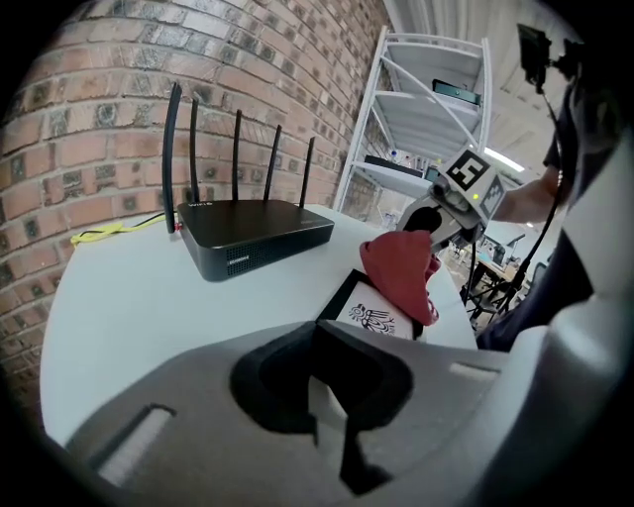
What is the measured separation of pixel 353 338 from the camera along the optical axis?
2.93 inches

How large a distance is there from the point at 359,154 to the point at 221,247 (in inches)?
39.74

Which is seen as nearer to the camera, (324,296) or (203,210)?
(324,296)

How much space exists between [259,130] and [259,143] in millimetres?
37

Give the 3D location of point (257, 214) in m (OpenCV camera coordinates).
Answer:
(-0.098, -0.057, 0.231)

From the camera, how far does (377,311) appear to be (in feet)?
0.511

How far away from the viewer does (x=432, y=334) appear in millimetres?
146

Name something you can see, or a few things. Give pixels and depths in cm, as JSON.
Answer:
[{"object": "cloth", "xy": [402, 272], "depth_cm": 16.6}]

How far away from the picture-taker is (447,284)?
0.289 m

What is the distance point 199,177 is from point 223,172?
6.3 centimetres

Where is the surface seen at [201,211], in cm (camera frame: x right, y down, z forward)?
(-17.1, -5.6, 18.6)

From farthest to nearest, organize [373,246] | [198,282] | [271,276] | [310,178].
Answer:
[310,178], [373,246], [271,276], [198,282]

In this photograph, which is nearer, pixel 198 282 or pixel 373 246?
pixel 198 282

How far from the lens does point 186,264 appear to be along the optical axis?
14.8 centimetres

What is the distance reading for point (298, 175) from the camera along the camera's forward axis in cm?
54.8

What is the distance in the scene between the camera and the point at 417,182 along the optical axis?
556 millimetres

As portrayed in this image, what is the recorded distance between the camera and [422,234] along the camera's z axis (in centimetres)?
18.7

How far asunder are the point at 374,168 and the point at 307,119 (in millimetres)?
383
